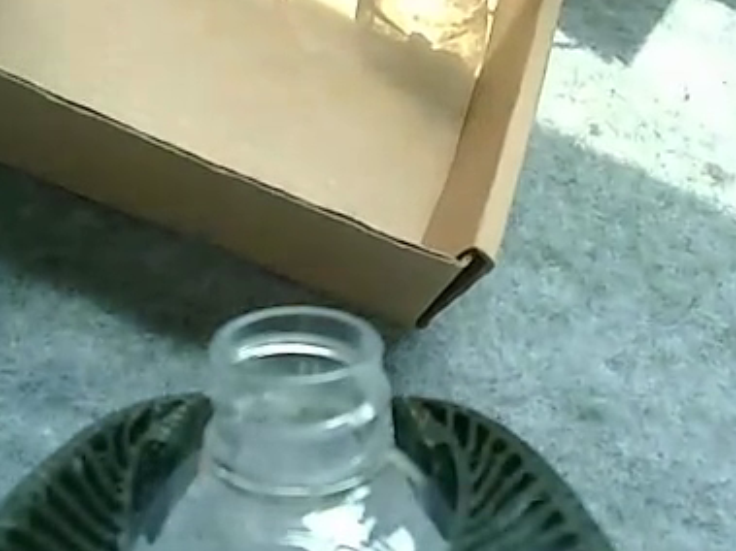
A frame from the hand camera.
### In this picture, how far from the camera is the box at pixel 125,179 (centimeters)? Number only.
19.4

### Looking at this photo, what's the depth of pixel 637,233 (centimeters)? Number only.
25.1

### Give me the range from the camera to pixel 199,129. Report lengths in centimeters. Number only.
22.6

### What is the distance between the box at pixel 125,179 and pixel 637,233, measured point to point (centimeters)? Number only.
14.4

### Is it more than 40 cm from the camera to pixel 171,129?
No.

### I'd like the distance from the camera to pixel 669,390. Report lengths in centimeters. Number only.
23.1

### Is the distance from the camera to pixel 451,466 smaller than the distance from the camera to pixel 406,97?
Yes.

